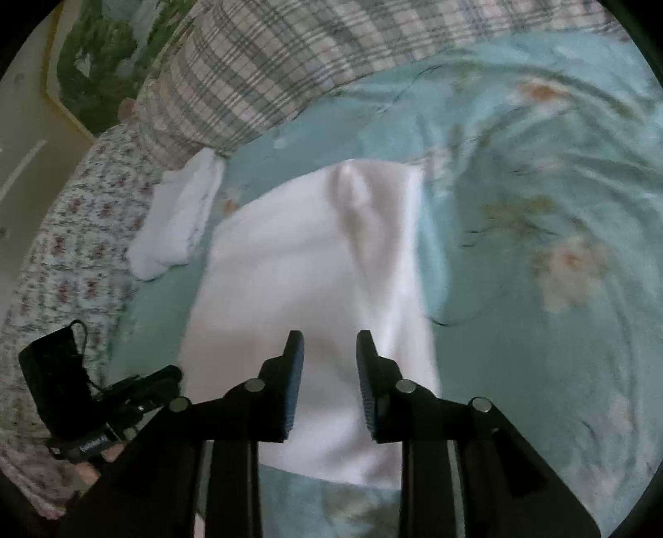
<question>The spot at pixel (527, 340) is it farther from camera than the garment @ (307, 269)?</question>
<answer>no</answer>
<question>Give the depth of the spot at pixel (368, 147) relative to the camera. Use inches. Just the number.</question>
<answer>12.3</answer>
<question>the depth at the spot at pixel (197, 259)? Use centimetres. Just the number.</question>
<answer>47.5</answer>
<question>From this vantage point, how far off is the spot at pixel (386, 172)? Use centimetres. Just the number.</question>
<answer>20.5</answer>
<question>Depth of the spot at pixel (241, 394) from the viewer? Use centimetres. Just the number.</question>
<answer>7.4</answer>
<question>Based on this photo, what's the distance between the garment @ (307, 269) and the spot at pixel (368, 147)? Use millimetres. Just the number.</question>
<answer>210</answer>
